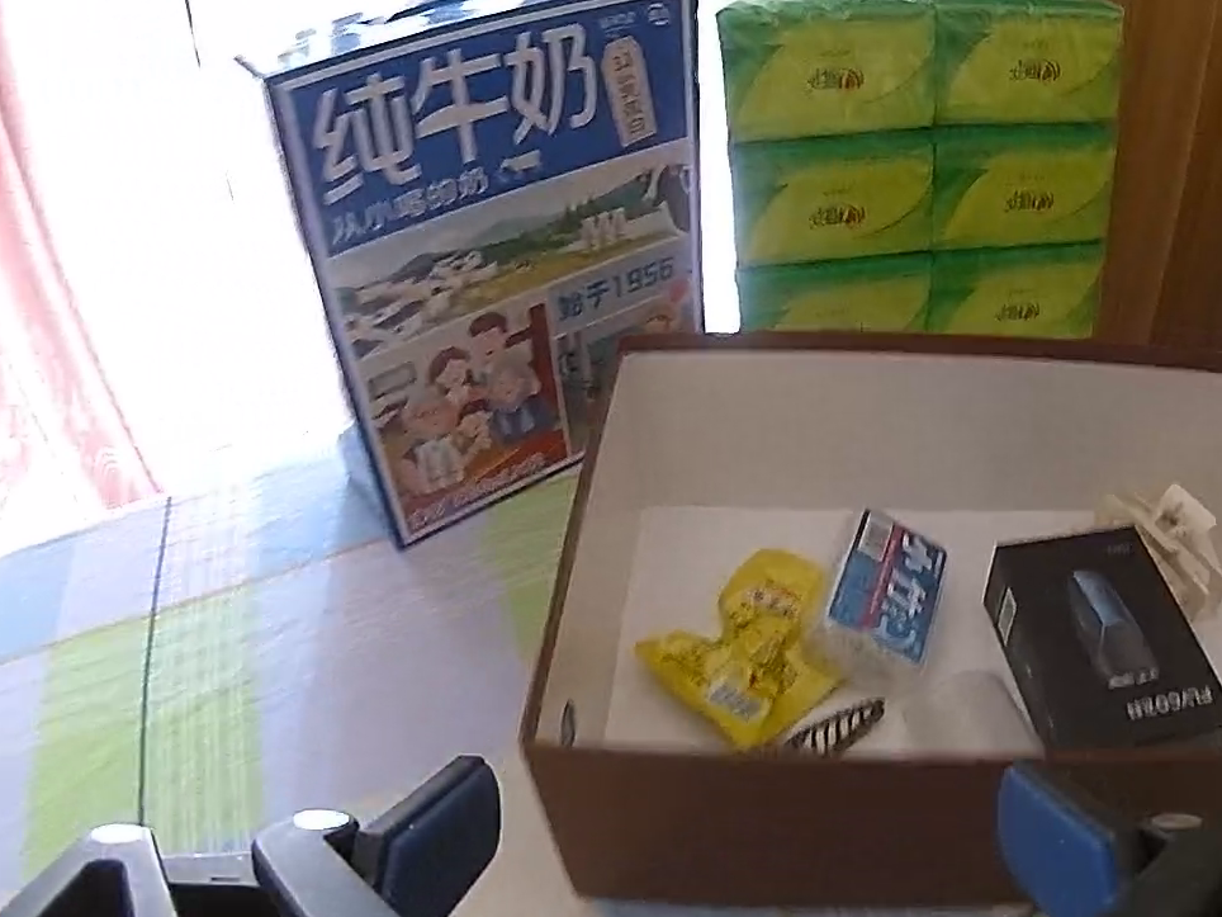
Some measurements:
> From the middle of the image, which direction, right or left, should a sideways sweep go so that it meets the blue-and-white pack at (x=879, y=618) on its way to the border?
Right
> Looking at a transparency of this image from its reverse side, is the blue-and-white pack to the left or right?
Left
